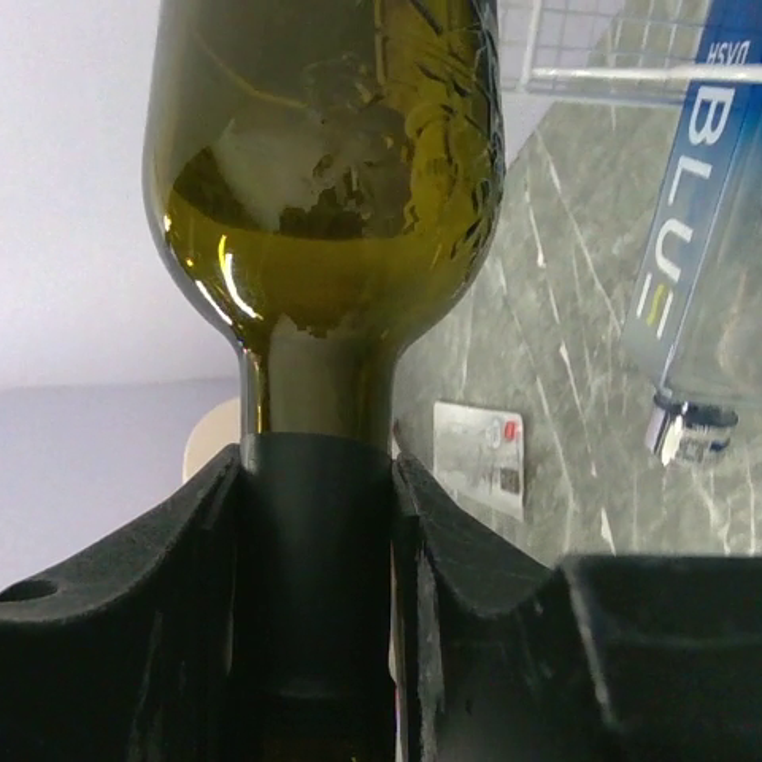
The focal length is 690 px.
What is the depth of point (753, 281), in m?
0.25
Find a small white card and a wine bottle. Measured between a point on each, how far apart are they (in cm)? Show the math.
Small white card: pixel (478, 435), depth ≈ 59.7 cm
Wine bottle: pixel (324, 167), depth ≈ 11.3 cm
Offset across the image ≈ 14.4 cm
Depth offset = 59.7 − 11.3 = 48.4 cm
Total distance = √(offset across the image² + depth offset²) = √(14.4² + 48.4²) = 50.5 cm
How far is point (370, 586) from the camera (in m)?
0.12
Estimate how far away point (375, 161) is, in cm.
11.3
